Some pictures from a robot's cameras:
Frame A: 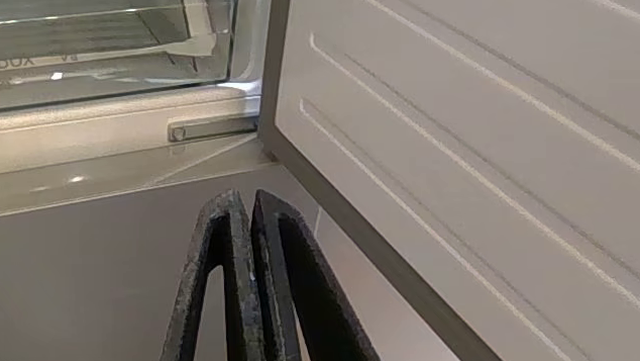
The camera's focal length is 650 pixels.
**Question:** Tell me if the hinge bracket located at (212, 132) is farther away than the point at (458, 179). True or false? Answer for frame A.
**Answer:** true

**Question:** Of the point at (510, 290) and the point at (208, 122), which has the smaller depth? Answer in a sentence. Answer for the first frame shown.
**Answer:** Between the point at (510, 290) and the point at (208, 122), the one that comes first in depth is the point at (510, 290).

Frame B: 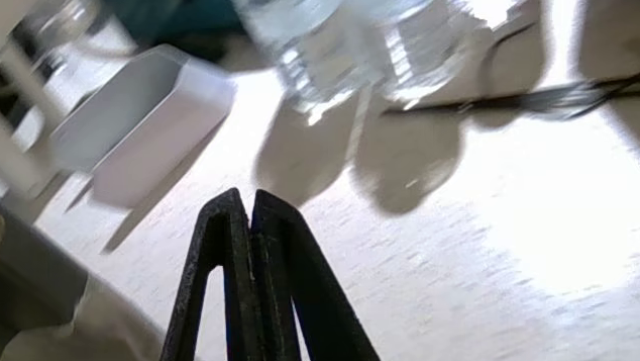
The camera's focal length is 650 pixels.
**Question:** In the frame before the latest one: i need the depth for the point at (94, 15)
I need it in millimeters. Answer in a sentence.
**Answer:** In camera coordinates, the point at (94, 15) has a depth of 571 mm.

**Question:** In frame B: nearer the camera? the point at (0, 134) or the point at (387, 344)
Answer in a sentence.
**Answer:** Looking at the point at (0, 134) and the point at (387, 344), the camera sits closer to the point at (387, 344).

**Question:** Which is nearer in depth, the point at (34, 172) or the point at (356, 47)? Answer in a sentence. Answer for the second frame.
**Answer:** Of the two, the point at (34, 172) and the point at (356, 47), the one nearest the camera is the point at (356, 47).

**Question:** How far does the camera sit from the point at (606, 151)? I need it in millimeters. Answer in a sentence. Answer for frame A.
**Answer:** The camera is separated from the point at (606, 151) by 321 mm.

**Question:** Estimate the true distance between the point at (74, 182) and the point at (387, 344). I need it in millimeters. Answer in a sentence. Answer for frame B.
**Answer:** The vector from the point at (74, 182) to the point at (387, 344) has a length of 367 mm.

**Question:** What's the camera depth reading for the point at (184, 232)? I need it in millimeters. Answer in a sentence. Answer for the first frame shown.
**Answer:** The depth at the point at (184, 232) is 642 mm.

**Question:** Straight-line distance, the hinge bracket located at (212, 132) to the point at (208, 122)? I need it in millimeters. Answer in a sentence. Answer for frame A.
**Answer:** The straight-line distance between the hinge bracket located at (212, 132) and the point at (208, 122) is 11 mm.

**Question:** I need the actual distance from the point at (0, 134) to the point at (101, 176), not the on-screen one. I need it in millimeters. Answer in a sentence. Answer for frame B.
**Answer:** The vector from the point at (0, 134) to the point at (101, 176) has a length of 121 mm.

